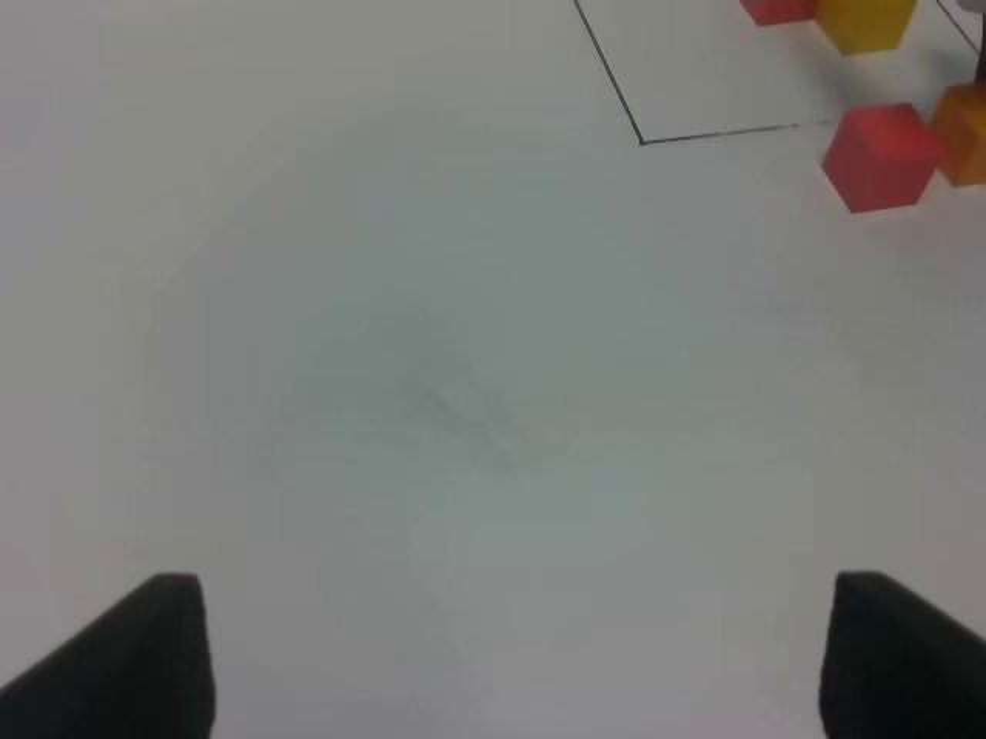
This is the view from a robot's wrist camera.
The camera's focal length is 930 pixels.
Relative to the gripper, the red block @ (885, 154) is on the right.
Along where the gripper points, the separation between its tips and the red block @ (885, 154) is 34.8 centimeters.
